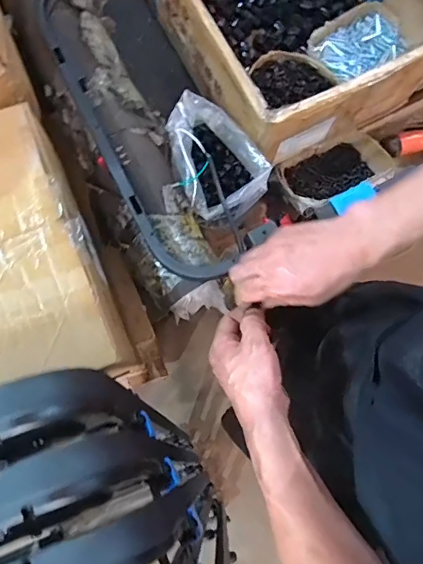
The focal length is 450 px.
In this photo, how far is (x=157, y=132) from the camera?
64.5 centimetres

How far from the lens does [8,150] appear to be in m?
0.51

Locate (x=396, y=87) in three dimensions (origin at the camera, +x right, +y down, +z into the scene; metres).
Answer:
(0.286, -0.306, 0.717)

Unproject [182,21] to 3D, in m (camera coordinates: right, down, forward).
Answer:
(-0.049, -0.421, 0.714)

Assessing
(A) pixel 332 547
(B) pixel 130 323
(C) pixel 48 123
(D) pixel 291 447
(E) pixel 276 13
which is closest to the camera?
(A) pixel 332 547

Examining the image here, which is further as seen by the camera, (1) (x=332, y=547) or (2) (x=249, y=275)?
(2) (x=249, y=275)

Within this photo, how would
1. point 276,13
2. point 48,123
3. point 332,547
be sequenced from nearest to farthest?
point 332,547, point 48,123, point 276,13

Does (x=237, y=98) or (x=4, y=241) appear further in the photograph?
(x=237, y=98)

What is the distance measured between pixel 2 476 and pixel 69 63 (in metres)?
0.51

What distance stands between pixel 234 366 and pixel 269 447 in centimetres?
8.9

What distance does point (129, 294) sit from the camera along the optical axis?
29.31 inches

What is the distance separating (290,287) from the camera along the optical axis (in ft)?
1.51

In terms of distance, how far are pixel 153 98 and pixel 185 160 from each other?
1.091 feet

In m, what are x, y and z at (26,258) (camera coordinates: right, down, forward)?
(-0.206, -0.026, 0.483)

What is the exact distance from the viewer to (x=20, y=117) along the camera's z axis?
518mm

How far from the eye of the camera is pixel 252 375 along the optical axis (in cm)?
46.8

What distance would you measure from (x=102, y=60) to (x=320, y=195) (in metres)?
0.41

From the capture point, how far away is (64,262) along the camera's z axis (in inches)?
19.09

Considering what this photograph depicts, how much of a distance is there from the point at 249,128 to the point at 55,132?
0.28m

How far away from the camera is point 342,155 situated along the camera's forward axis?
80.1 centimetres

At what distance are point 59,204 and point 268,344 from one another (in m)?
0.28

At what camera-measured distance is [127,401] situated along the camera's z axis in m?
0.52

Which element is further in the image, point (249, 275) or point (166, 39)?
point (166, 39)
